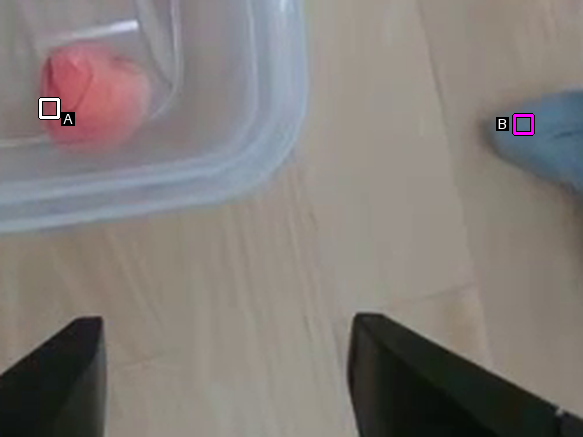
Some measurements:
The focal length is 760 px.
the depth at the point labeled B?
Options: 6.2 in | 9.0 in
9.0 in
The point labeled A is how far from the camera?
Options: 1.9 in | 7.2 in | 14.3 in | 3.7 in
7.2 in
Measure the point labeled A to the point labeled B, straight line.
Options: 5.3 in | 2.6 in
5.3 in
